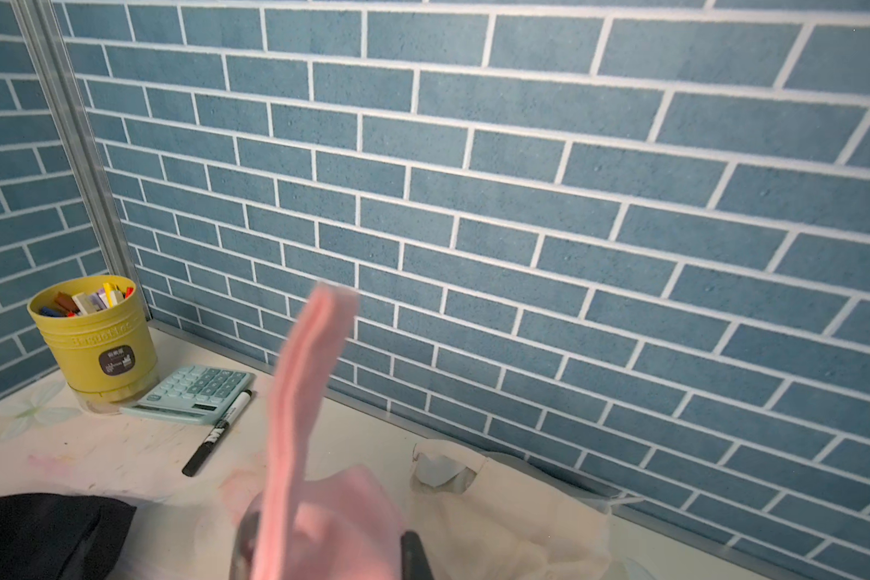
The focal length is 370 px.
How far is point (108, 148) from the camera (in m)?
0.60
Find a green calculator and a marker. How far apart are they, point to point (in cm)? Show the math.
Green calculator: pixel (196, 394), depth ≈ 55.5 cm
Marker: pixel (240, 403), depth ≈ 56.3 cm
Difference in the image plane ≈ 6.5 cm
Depth difference = 56.3 - 55.5 = 0.8 cm
Distance = √(difference in the image plane² + depth difference²) = √(6.5² + 0.8²) = 6.5 cm
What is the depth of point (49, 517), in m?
0.40
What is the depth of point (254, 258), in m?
0.57
